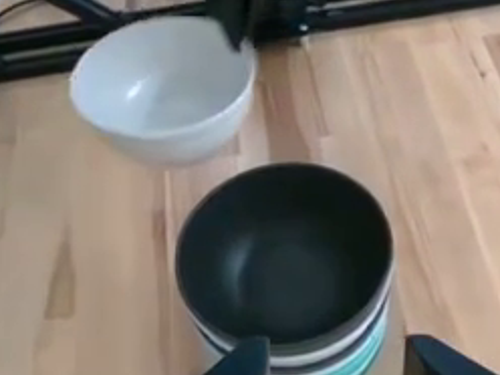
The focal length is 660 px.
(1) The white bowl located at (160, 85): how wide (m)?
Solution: Close to 0.148 meters.
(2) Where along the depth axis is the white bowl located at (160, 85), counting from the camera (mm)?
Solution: 584 millimeters, roughly.
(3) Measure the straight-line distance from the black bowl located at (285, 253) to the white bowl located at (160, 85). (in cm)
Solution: Just about 19.6 centimeters.
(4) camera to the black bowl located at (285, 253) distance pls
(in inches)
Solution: The camera is 20.4 inches from the black bowl located at (285, 253).
